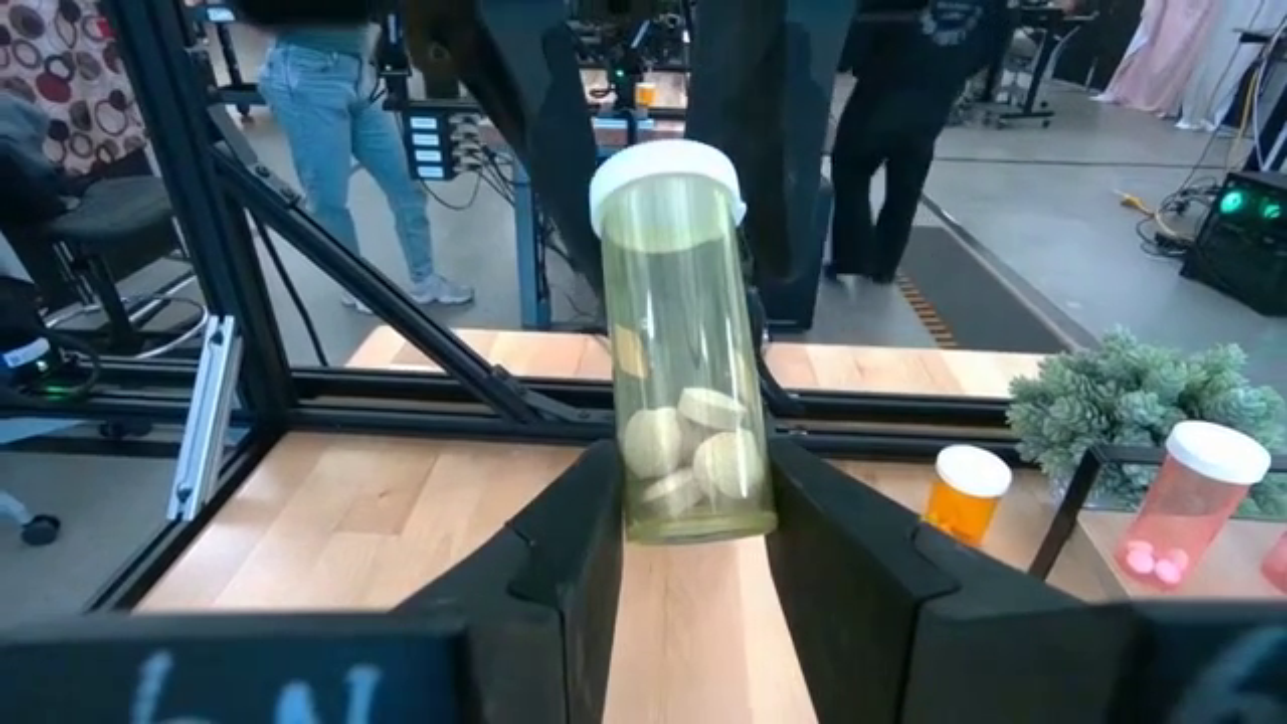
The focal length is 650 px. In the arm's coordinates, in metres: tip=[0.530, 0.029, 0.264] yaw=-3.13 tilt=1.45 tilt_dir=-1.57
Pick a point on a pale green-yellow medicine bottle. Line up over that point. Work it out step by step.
Pale green-yellow medicine bottle: pixel (684, 344)
Going straight down, the gripper lands at: (706, 467)
Offset right in the picture ≈ -0.004 m
Offset up in the picture ≈ 0.001 m
Picture right, in the arm's axes = (cos(yaw), sin(yaw)) = (cos(-3.13), sin(-3.13)) = (-1.000, -0.012)
Picture up, in the arm's axes = (-sin(yaw), cos(yaw)) = (0.012, -1.000)
Move = offset right · picture right + offset up · picture up = -0.004 · (-1.000, -0.012) + 0.001 · (0.012, -1.000) = (0.004, -0.001) m
New position = tip + move = (0.530, 0.029) + (0.004, -0.001) = (0.534, 0.028) m
Length of the move = √(0.004² + (-0.001)²) = 0.004 m
Already lined up (within 0.02 m)? 0.004 < 0.02, so yes
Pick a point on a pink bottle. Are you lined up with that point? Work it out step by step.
Pink bottle: pixel (1187, 501)
Going straight down, the gripper lands at: (706, 467)
Offset right in the picture ≈ 0.184 m
Offset up in the picture ≈ 0.090 m (as if seen from straight overhead; perspective puts the point's pixel below the landing spot)
Picture right, in the arm's axes = (cos(yaw), sin(yaw)) = (cos(-3.13), sin(-3.13)) = (-1.000, -0.012)
Picture up, in the arm's axes = (-sin(yaw), cos(yaw)) = (0.012, -1.000)
Move = offset right · picture right + offset up · picture up = 0.184 · (-1.000, -0.012) + 0.090 · (0.012, -1.000) = (-0.183, -0.092) m
New position = tip + move = (0.530, 0.029) + (-0.183, -0.092) = (0.347, -0.063) m
Length of the move = √((-0.183)² + (-0.092)²) = 0.205 m
Lined up (within 0.02 m)? 0.205 ≥ 0.02, so no
